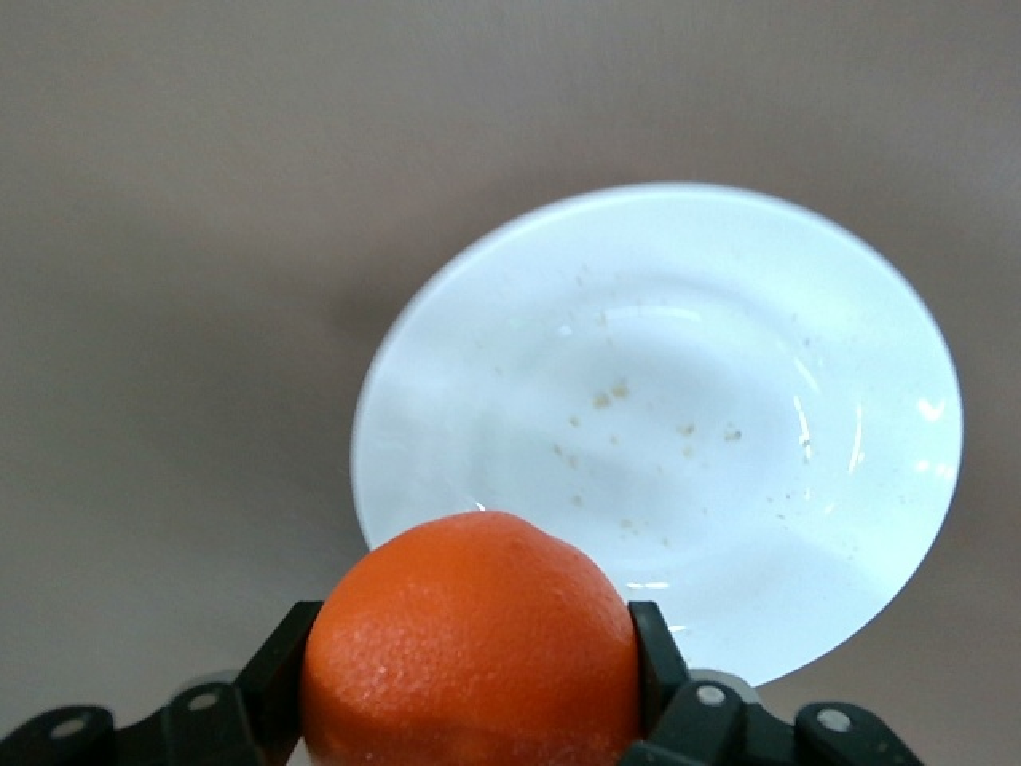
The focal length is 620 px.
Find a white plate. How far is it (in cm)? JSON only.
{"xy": [686, 375], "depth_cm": 24.7}
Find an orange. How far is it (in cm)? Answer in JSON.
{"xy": [473, 642], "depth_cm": 11.6}
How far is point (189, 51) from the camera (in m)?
0.213
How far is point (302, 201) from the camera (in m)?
0.232
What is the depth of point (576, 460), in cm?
26.6
